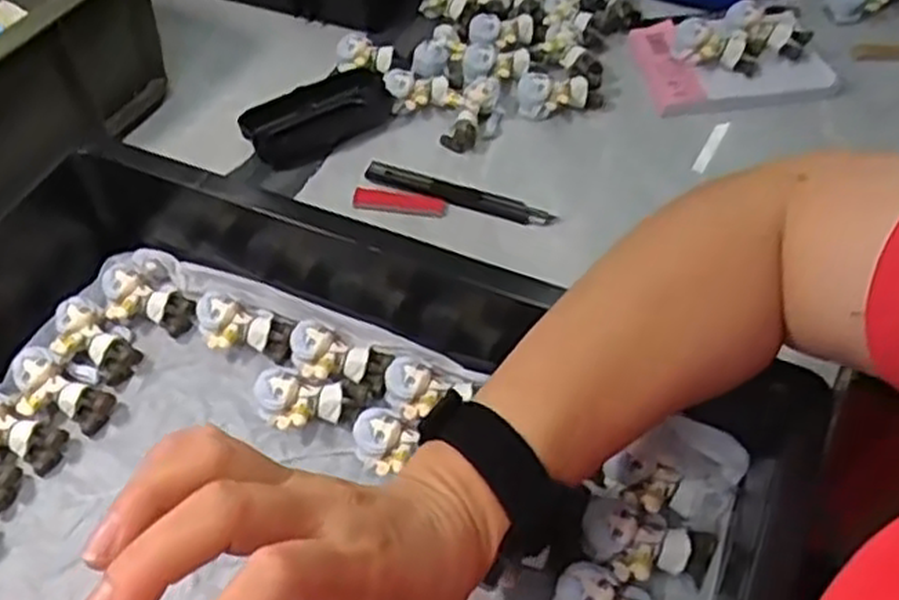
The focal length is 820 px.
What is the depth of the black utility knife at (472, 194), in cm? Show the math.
Opposite edges: (366, 169), (555, 221)
Actual size across the view ≈ 13.9 cm
Size in pixels = √((555 - 366)² + (221 - 169)²) = 196 px
Depth = focal length · actual size / size in pixels = 820 · 13.9 / 196 = 58.2 cm
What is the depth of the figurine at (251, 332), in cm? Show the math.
Opposite edges: (196, 317), (290, 338)
Actual size across the view ≈ 5.9 cm
Size in pixels = √((290 - 196)² + (338 - 317)²) = 96 px
Depth = focal length · actual size / size in pixels = 820 · 5.9 / 96 = 50.4 cm
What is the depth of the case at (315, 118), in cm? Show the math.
Opposite edges: (254, 149), (386, 89)
Actual size across the view ≈ 11.1 cm
Size in pixels = √((386 - 254)² + (149 - 89)²) = 145 px
Depth = focal length · actual size / size in pixels = 820 · 11.1 / 145 = 62.8 cm
